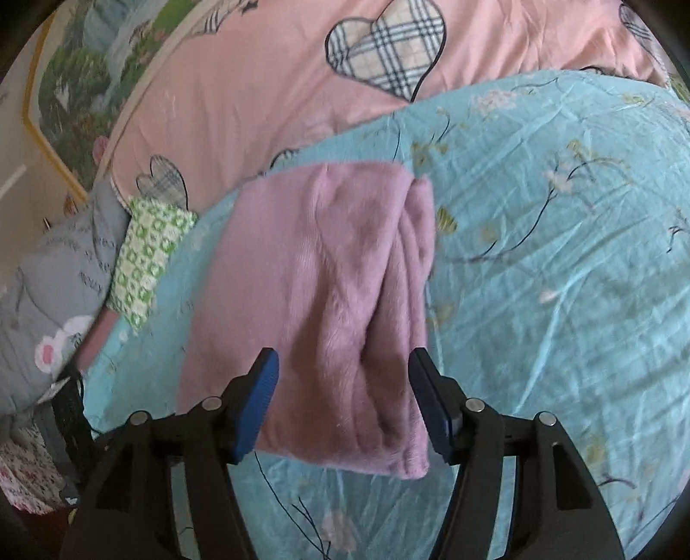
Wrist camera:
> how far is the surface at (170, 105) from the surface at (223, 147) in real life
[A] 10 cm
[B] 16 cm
B
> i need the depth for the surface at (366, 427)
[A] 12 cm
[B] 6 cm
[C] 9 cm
A
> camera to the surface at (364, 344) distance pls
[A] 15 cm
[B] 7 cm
A
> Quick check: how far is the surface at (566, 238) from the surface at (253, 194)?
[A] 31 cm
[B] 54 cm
A
